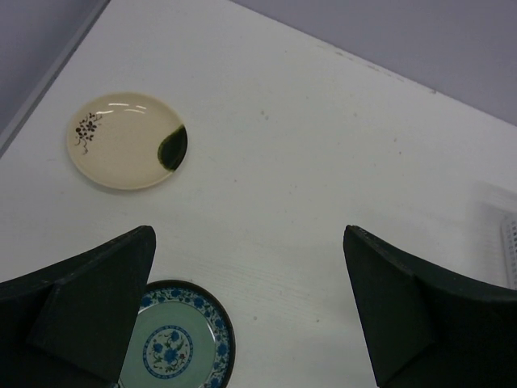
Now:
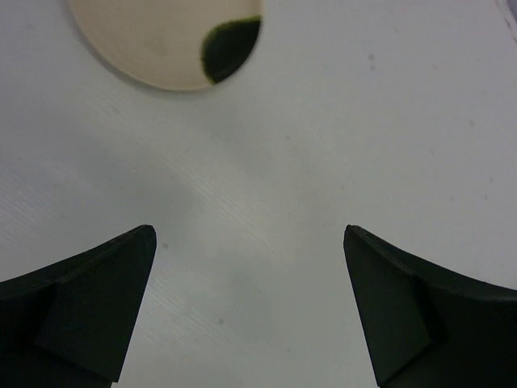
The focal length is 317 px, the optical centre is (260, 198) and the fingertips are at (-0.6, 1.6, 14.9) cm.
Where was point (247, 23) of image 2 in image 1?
[178, 131]
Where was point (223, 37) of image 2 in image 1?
[168, 145]
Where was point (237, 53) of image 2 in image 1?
[178, 150]
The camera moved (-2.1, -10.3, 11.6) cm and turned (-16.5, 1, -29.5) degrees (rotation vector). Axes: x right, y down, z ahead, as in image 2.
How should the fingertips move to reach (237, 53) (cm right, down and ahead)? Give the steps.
Same point in image 1: (178, 150)
Lens distortion: small
With the camera's turn undone = (178, 150) rotated by (16.5, -1, 29.5) degrees = (226, 12)
Parallax in y = 12 − 53 = -41 px
Pixels from centre = 12 − 198 = -186 px
Depth = (focal length × move down − pixels from centre × move ahead) / parallax = (317 × (-10.3) − (-186) × 11.6) / (-41) = (-3265.1 − (-2157.6)) / (-41) = -1107.5 / (-41) = 27.0 cm
Right of the camera ≈ -2.1 cm
Down from the camera ≈ -12.5 cm
Offset = (right, down, depth) − fingertips = (-2.1, -12.5, 27.0) − (-0.6, 1.6, 14.9) = (-1.5, -14.1, 12.1) cm
Between the fingers? no
